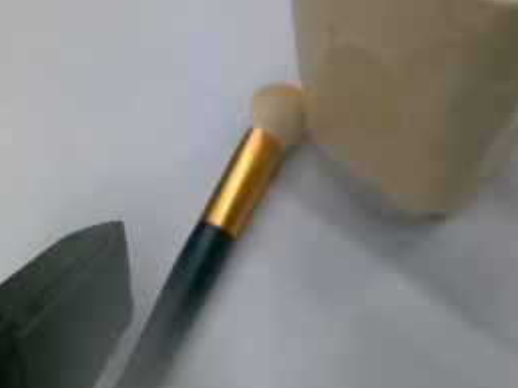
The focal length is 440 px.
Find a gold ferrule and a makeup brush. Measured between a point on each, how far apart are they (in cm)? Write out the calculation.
Gold ferrule: at (253, 163), depth ≈ 18.3 cm
Makeup brush: at (276, 131), depth ≈ 18.8 cm
Difference across the image ≈ 1.7 cm
Depth difference = 18.8 − 18.3 = 0.5 cm
Total distance = √(difference across the image² + depth difference²) = √(1.7² + 0.5²) = 1.8 cm
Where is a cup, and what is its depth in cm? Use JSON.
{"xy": [438, 49], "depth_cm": 10.4}
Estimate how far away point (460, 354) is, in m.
0.16
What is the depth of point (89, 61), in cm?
24.8
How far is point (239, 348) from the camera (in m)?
0.17
